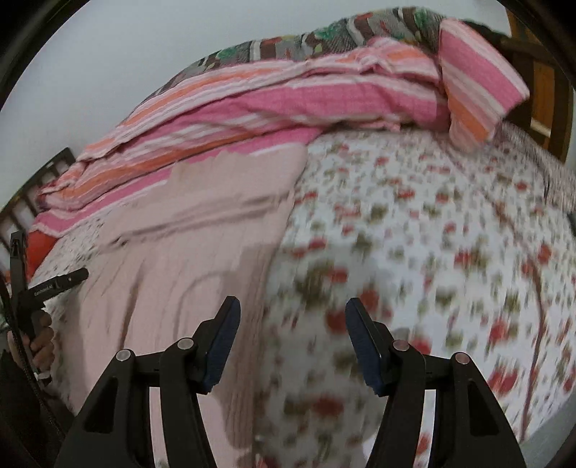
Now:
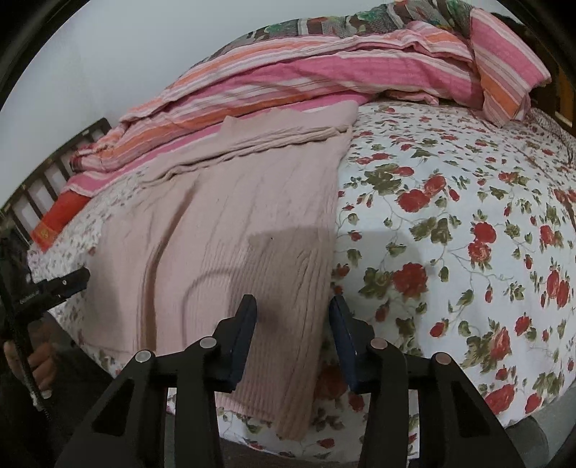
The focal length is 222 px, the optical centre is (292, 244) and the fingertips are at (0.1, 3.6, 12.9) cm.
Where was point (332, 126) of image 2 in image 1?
[271, 194]
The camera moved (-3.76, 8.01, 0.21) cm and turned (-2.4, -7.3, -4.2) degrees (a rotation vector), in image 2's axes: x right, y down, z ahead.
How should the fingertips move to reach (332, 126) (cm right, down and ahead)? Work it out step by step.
Same point in image 1: (271, 194)
Lens distortion: too large to triangulate
Depth ≈ 24.7 cm
Right of the camera ≈ 5.0 cm
Down from the camera ≈ -14.9 cm
Offset = (right, down, depth) - fingertips = (5.0, -14.9, 24.7) - (0.1, 3.6, 12.9) = (4.9, -18.5, 11.8) cm
Between the fingers? no
